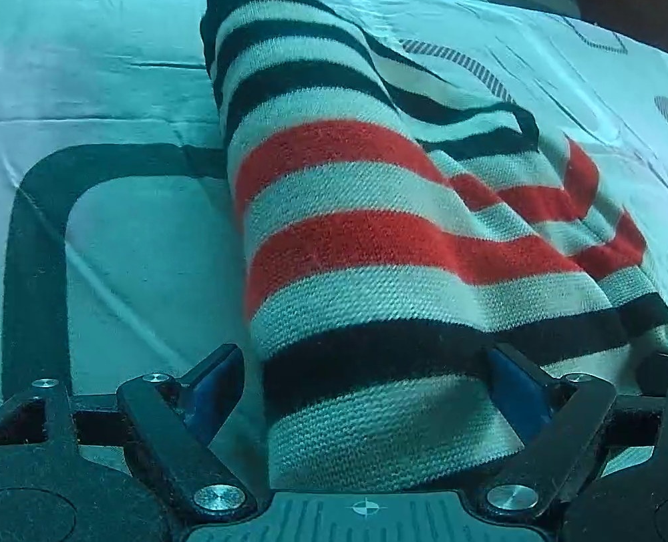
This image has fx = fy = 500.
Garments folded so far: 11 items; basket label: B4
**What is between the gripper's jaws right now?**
Part of a striped knit fabric item lies between the open jaws, but it doesn't look firmly gripped.

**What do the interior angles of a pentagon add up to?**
540 degrees

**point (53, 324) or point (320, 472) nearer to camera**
point (320, 472)

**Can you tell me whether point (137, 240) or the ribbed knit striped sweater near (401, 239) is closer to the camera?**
the ribbed knit striped sweater near (401, 239)

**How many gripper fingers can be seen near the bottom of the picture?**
Two fingers

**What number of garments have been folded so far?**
11 items

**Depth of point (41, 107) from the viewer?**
8.6 inches

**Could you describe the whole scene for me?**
A knitted item with red, black and pale stripes lies on a light-coloured sheet with dark rounded outline patterns. A black gripper with open jaws reaches in from the bottom of the view, and everything has a bluish-green tint.

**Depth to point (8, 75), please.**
8.7 inches

